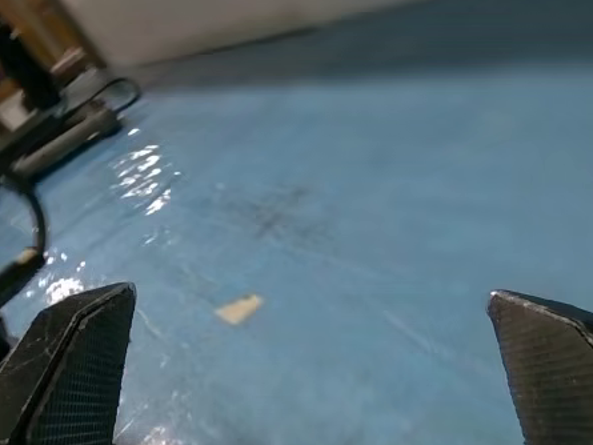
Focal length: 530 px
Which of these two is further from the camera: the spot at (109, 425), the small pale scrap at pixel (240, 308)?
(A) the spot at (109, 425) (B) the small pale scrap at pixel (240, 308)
B
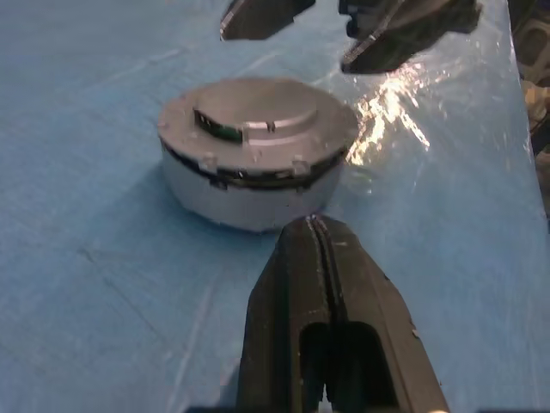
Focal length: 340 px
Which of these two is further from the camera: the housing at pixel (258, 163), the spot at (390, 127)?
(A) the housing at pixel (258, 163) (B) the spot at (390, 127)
B
